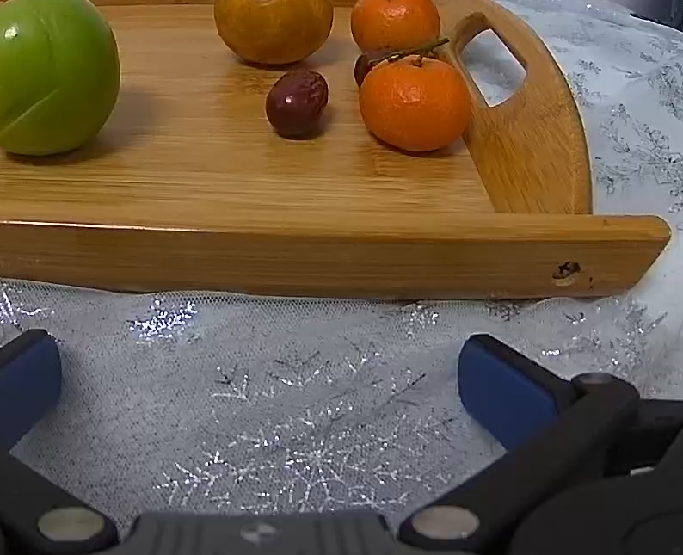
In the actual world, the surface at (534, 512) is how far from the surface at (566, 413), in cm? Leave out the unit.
2.6
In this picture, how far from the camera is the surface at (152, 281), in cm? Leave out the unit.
16.7
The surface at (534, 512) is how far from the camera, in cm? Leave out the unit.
6.3
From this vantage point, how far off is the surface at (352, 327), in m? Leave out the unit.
0.169
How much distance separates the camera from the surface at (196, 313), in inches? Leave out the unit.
6.5
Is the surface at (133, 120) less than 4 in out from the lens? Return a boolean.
false
